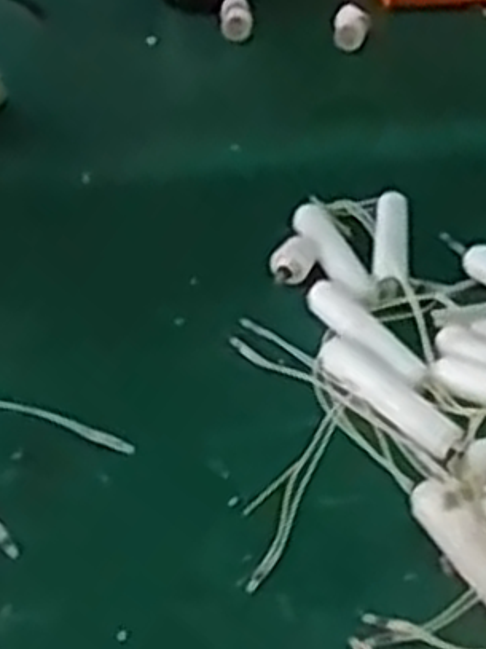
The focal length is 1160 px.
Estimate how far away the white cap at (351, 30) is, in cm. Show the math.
Edges: (350, 2), (350, 53)
Physical span ≈ 3.9 cm
Span in the image = 53 − 2 = 51 px
Distance = focal length × physical span / span in the image = 1160 × 3.9 / 51 = 88.7 cm
